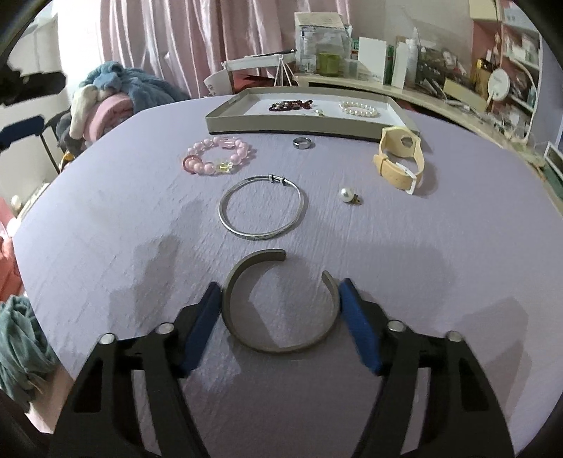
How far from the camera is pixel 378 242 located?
14.6cm

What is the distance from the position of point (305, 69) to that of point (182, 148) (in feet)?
2.158

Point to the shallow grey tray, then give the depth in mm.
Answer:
(299, 128), 258 mm

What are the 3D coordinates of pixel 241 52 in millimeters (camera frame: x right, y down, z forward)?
(-209, -933, 853)

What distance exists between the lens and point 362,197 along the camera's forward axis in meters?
0.179

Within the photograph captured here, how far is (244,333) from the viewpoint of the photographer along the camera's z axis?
0.111 m

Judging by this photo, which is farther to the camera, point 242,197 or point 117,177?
point 117,177

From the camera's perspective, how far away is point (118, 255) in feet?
0.494

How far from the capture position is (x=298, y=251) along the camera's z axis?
0.147m

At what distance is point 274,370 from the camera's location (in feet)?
0.317

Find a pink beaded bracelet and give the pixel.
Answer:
[218, 157]

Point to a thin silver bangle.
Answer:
(262,208)

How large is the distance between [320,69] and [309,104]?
0.467 meters

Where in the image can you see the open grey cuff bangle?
[281, 310]

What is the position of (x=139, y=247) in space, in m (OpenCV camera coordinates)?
(-0.120, 0.016, 0.156)

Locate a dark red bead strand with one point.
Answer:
(290, 104)

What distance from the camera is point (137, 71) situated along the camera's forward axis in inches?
31.50

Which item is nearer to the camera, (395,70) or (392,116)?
(392,116)

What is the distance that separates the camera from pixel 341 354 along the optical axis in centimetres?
9.9

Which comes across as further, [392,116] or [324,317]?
[392,116]

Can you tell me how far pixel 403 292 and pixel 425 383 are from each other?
0.062 m

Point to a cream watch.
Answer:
(400, 159)

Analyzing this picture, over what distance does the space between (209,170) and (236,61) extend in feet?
2.177
